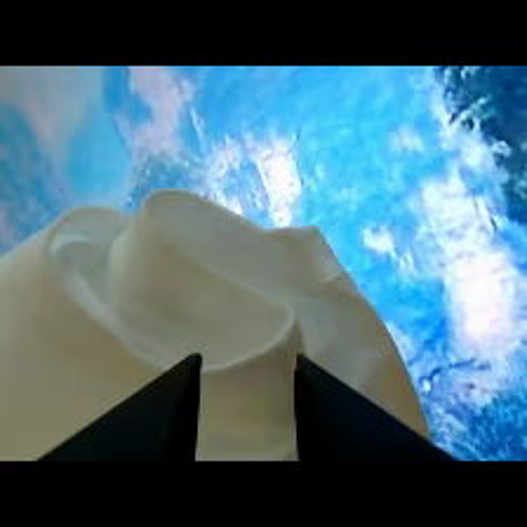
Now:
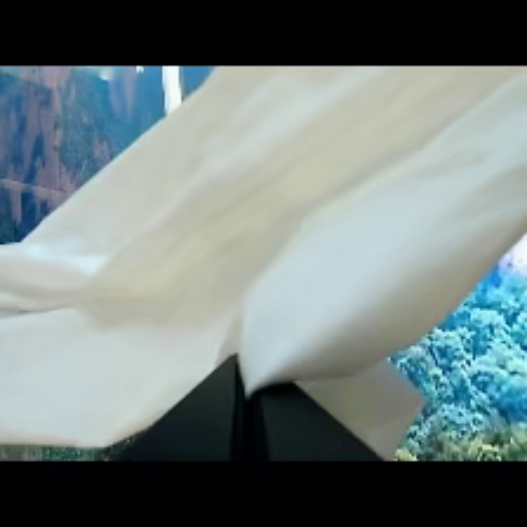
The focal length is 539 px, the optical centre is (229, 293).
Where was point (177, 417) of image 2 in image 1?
on the gripper
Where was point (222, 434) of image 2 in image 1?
on the gripper
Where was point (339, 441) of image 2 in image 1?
on the gripper
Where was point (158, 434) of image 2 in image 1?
on the gripper
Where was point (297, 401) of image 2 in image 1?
on the gripper
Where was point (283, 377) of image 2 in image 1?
moved
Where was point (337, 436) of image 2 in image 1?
on the gripper
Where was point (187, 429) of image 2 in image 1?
on the gripper
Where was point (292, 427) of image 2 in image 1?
on the gripper
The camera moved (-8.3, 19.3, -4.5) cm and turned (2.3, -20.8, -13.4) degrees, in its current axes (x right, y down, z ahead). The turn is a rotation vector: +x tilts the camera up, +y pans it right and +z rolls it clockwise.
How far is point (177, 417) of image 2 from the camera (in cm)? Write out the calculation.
Same point in image 1: it moves with the camera, so can't triangulate
Depth ≈ 11.8 cm
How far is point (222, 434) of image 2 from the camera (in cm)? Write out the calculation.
Same point in image 1: it moves with the camera, so can't triangulate
Depth ≈ 11.4 cm
